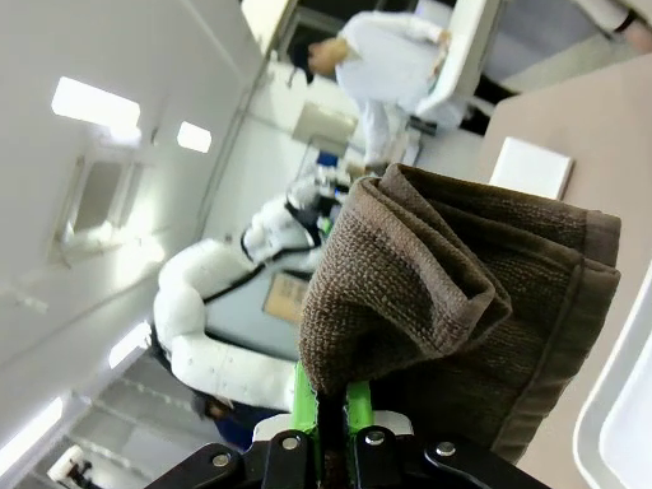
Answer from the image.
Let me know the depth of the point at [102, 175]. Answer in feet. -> about 9.4ft
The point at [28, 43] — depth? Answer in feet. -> about 5.4ft
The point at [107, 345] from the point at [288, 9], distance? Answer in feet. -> about 14.3ft
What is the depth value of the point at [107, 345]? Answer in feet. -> about 12.8ft
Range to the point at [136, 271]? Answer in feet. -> about 13.4ft
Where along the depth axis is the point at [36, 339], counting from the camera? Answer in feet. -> about 8.4ft
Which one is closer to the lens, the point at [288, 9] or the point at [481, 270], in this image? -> the point at [481, 270]
